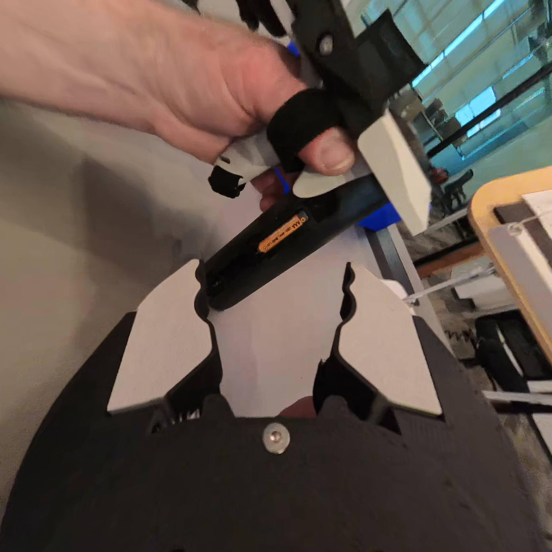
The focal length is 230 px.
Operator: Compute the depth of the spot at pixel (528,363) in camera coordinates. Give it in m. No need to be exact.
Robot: 1.7m
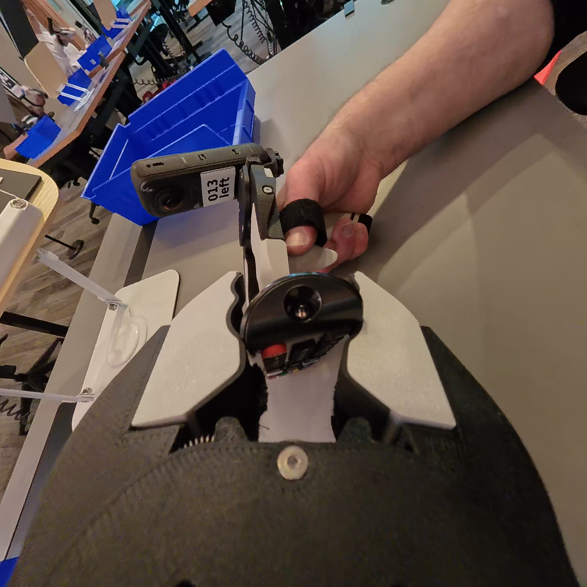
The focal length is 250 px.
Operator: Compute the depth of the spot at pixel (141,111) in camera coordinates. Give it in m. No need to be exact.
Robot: 0.5m
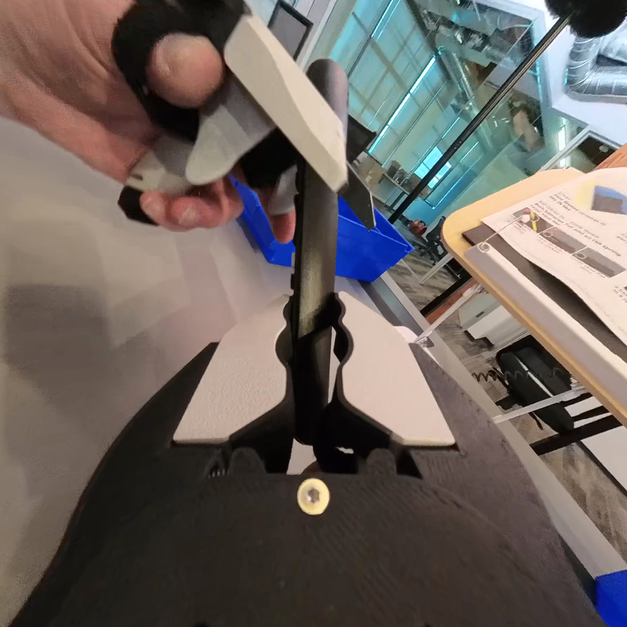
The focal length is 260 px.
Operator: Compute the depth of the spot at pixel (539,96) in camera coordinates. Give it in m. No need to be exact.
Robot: 3.2m
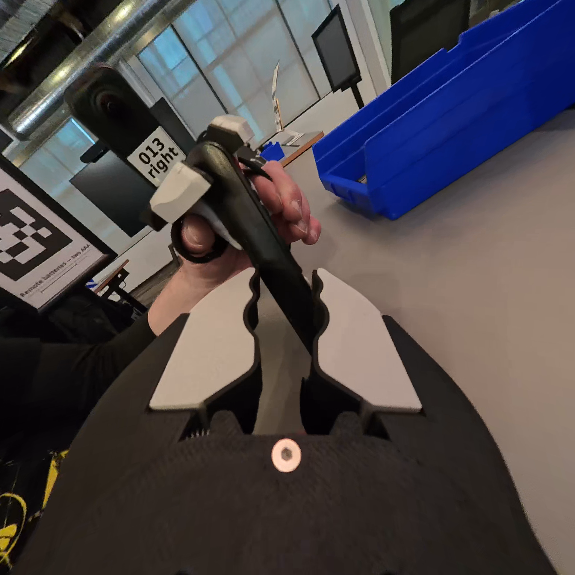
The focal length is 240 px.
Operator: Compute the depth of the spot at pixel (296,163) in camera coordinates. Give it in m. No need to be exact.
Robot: 1.2m
